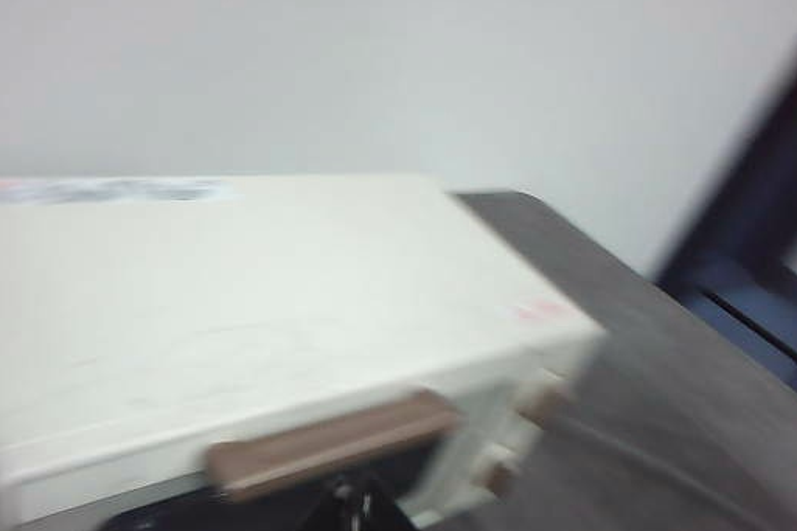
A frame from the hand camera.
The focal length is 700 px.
> The beige handle seen at (249, 469), left of the hand or right of it?
A) left B) right
A
> The beige handle seen at (249, 469) — how far ahead of the fingertips along the approach axis?
A) 15.7 centimetres B) 27.2 centimetres
A
